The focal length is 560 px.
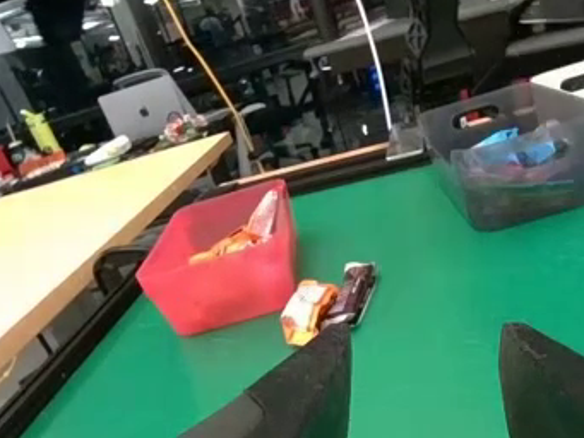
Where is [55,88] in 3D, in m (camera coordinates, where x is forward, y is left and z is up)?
(2.910, 1.140, 0.633)

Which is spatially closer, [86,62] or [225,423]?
[225,423]

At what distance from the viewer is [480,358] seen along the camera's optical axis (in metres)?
0.334

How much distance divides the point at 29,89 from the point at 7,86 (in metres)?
0.105

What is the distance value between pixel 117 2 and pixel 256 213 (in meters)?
2.491

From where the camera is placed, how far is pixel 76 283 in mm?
693

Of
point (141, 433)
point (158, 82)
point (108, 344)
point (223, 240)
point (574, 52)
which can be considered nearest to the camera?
point (141, 433)

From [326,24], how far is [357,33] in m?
0.123

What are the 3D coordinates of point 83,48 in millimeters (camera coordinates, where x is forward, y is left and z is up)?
(2873, 994, 816)

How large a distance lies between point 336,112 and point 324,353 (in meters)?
3.061

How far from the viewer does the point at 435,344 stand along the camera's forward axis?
0.363m

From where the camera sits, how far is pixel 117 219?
0.869 metres

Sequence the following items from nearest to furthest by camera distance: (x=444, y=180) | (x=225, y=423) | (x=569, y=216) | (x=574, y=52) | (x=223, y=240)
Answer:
(x=225, y=423) → (x=569, y=216) → (x=444, y=180) → (x=223, y=240) → (x=574, y=52)

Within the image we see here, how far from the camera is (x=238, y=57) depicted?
2958 millimetres

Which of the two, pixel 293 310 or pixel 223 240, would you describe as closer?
pixel 293 310

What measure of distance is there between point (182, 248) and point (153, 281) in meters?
0.127

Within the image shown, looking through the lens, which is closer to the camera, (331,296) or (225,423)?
(225,423)

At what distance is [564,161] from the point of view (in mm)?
460

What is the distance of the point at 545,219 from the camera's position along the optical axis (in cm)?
47.5

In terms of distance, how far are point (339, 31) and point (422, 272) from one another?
0.953 m

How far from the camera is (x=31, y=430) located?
0.440 m

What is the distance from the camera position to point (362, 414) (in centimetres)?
32.5

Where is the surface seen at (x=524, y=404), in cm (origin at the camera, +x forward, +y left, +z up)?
(8.5, -3.8, -3.0)
